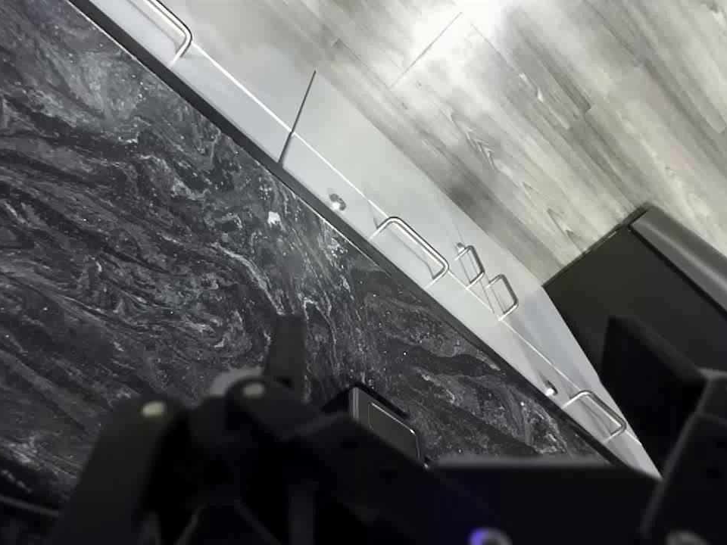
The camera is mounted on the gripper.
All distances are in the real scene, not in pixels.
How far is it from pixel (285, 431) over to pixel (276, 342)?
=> Somewhere around 4.4 cm.
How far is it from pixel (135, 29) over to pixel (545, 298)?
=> Somewhere around 112.2 cm.
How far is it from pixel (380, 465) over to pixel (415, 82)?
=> Somewhere around 131.8 cm.
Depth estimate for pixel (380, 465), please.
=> It's about 8.6 cm away.
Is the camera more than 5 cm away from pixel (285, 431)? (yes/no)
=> Yes
